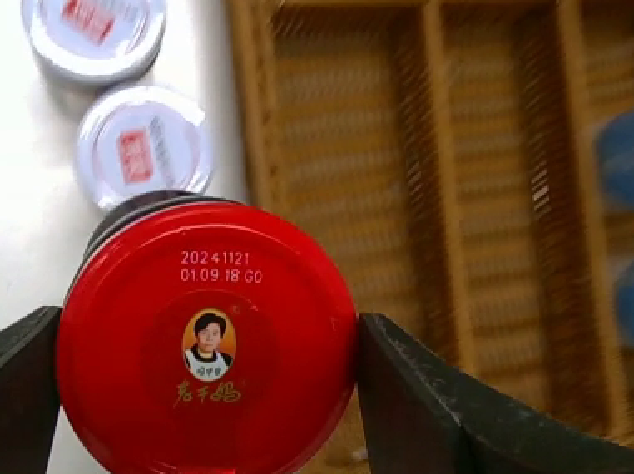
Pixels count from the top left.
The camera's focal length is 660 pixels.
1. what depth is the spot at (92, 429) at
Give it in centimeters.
7.9 centimeters
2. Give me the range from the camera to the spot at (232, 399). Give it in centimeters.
12.9 centimeters
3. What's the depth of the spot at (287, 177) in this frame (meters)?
0.387 meters
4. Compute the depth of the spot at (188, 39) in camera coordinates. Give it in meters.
0.378 meters
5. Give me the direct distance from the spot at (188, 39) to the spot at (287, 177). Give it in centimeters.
9.9 centimeters
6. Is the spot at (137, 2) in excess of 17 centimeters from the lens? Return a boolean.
true
